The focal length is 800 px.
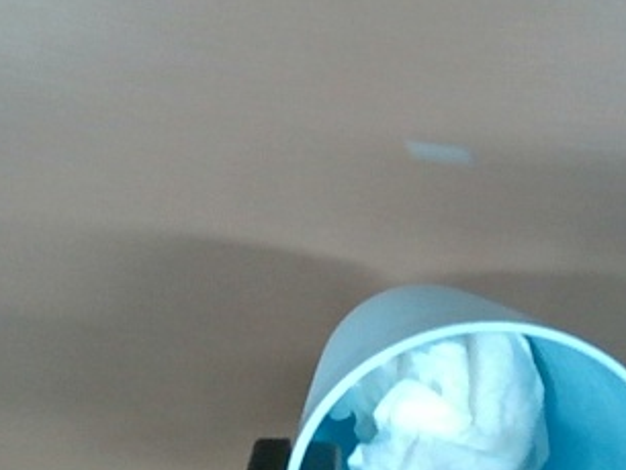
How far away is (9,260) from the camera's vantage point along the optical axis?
25.3 centimetres

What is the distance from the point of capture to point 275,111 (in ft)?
0.804

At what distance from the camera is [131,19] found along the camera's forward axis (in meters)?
0.240

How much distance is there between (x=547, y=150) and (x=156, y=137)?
0.122m

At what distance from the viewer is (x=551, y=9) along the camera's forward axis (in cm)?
24.0

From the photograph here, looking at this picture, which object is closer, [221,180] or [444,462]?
[444,462]

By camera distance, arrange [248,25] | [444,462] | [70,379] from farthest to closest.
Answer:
[70,379]
[248,25]
[444,462]

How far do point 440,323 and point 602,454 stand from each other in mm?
57

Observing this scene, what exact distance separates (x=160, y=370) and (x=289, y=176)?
0.076m

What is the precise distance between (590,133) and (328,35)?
0.088 meters

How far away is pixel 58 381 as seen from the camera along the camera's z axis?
0.855 feet

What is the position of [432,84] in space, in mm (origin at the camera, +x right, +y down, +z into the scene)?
(37, -47, 244)

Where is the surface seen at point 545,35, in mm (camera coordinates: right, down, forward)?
(72, -62, 241)

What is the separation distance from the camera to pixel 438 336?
0.160 metres

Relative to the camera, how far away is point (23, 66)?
242 millimetres

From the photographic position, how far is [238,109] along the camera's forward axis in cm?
24.5

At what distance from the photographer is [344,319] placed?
0.250m

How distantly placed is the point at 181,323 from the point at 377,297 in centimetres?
6.4

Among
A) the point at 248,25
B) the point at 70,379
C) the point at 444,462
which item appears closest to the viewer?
the point at 444,462

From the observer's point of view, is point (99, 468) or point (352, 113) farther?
point (99, 468)

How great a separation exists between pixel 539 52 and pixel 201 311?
0.134m

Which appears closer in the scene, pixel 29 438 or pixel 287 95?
pixel 287 95

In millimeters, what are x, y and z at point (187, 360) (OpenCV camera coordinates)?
(-41, 41, 260)
